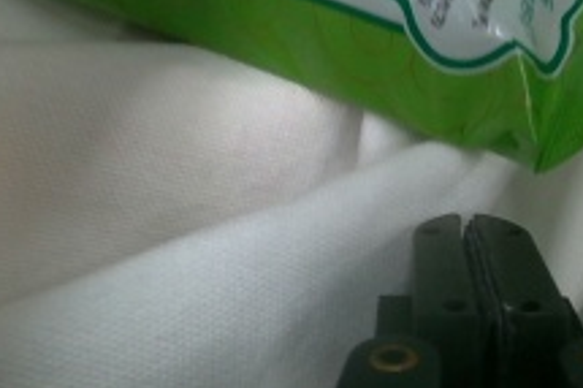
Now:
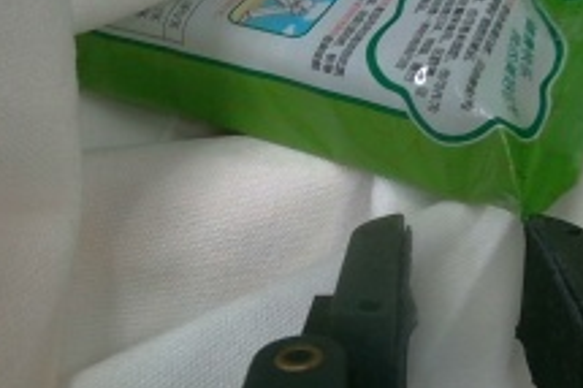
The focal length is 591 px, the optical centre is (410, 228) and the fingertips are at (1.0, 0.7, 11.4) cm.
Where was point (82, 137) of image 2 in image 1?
out of view
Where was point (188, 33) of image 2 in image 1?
out of view
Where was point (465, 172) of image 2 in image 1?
[466, 107]
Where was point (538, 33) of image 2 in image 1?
out of view
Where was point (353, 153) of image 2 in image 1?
[328, 75]
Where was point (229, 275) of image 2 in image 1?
[180, 210]
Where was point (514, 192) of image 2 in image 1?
[527, 134]
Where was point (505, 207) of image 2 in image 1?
[511, 155]
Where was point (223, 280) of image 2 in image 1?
[173, 216]
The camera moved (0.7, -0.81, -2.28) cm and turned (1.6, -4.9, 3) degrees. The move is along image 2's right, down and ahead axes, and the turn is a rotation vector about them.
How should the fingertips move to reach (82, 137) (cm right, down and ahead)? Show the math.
In image 1: out of view, so can't triangulate
Estimated depth ≈ 14.1 cm
Right of the camera = (x − centre x) × depth ÷ focal length = (82 − 410) × 14.1 ÷ 591 = -7.8 cm
Down from the camera = (y − centre y) × depth ÷ focal length = (137 − 228) × 14.1 ÷ 591 = -2.2 cm
Offset = (right, down, depth) − fingertips = (-7.8, -2.2, 14.1) − (1.0, 0.7, 11.4) = (-8.8, -2.9, 2.7) cm
Between the fingers? no
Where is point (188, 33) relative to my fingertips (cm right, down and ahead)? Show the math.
In image 1: out of view, so can't triangulate
Estimated depth ≈ 13.0 cm
Right of the camera = (x − centre x) × depth ÷ focal length = (188 − 410) × 13.0 ÷ 591 = -4.9 cm
Down from the camera = (y − centre y) × depth ÷ focal length = (33 − 228) × 13.0 ÷ 591 = -4.3 cm
Offset = (right, down, depth) − fingertips = (-4.9, -4.3, 13.0) − (1.0, 0.7, 11.4) = (-5.9, -5.0, 1.6) cm
Between the fingers? no
